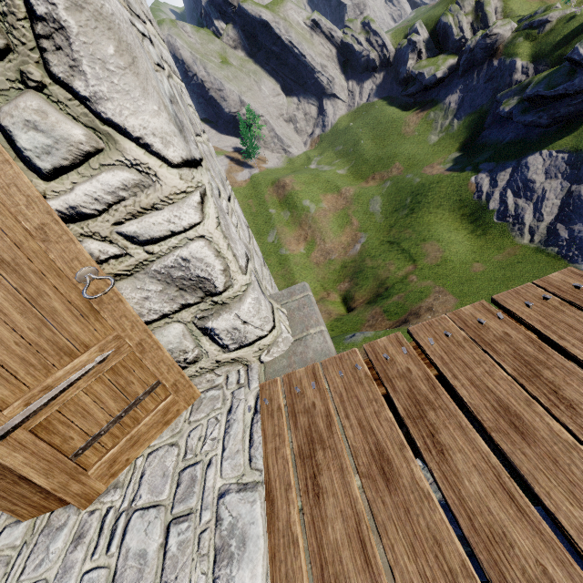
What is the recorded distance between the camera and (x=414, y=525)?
1.07 m

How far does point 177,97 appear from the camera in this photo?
2.99 metres

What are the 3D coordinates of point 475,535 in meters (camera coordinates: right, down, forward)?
(0.63, 0.83, 1.00)

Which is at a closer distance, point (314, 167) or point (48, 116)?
point (48, 116)

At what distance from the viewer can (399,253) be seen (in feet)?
135

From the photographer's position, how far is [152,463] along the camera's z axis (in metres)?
1.71

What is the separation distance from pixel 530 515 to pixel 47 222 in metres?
2.22

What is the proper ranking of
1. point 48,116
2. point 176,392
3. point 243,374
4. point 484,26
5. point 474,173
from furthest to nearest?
point 484,26 > point 474,173 > point 243,374 > point 176,392 > point 48,116

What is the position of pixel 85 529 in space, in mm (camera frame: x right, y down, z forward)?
(-1076, 1242, 1520)

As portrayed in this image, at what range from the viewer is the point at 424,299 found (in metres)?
32.7

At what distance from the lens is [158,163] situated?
1395mm

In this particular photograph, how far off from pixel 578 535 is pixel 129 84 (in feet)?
7.63

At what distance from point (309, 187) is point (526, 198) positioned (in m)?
34.1

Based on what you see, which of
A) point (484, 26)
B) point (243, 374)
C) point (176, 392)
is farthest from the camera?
point (484, 26)

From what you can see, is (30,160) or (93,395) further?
(93,395)

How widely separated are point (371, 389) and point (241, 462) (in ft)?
2.55

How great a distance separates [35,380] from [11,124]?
115cm

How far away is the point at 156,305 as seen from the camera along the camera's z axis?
174 centimetres

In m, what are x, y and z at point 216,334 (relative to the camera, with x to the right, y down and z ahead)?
(-0.49, 0.28, 1.90)

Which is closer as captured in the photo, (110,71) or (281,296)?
(110,71)

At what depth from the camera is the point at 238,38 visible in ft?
234

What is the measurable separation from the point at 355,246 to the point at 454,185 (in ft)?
53.6

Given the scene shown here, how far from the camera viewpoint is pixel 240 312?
187 centimetres
